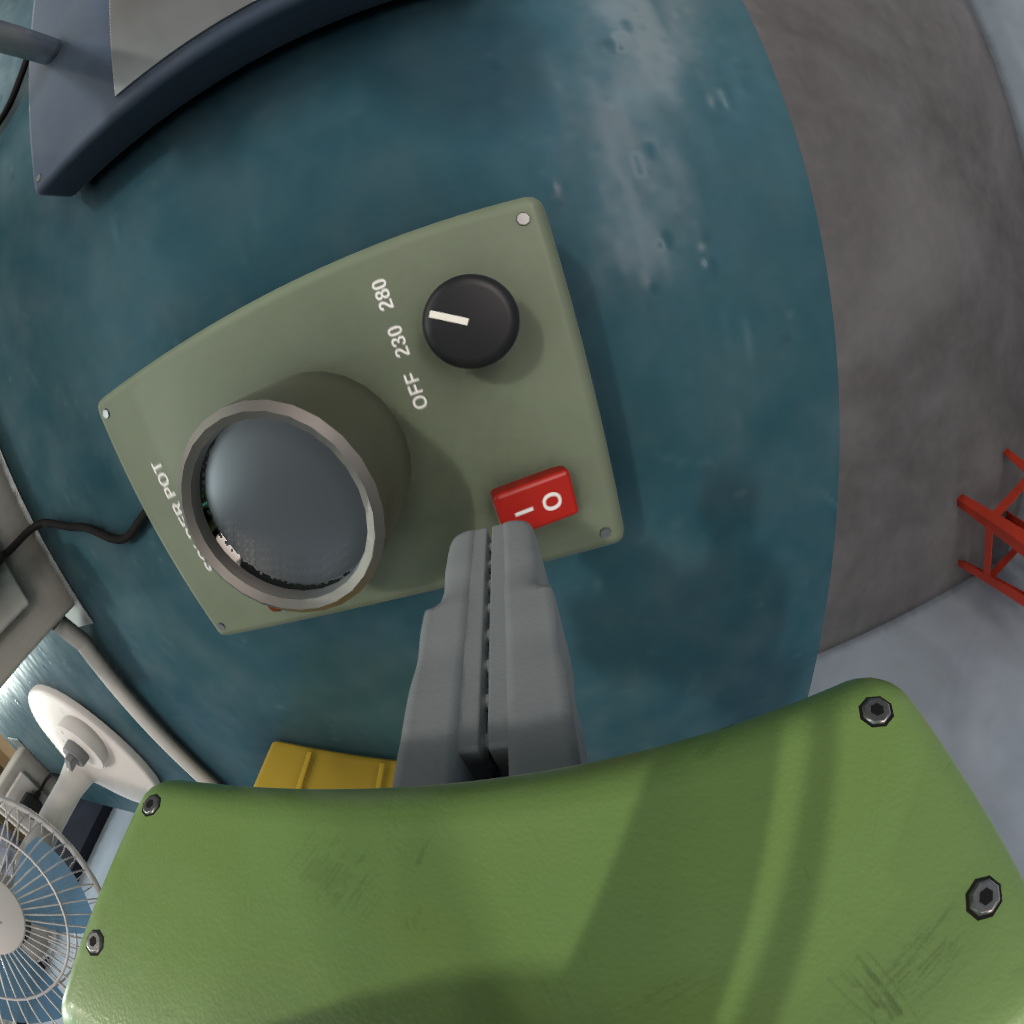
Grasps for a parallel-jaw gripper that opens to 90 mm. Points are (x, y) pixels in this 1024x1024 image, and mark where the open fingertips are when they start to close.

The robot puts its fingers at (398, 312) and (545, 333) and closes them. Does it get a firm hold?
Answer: Yes

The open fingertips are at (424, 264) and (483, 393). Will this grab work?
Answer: Yes

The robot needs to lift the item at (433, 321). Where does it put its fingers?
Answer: [[425, 258], [519, 383]]

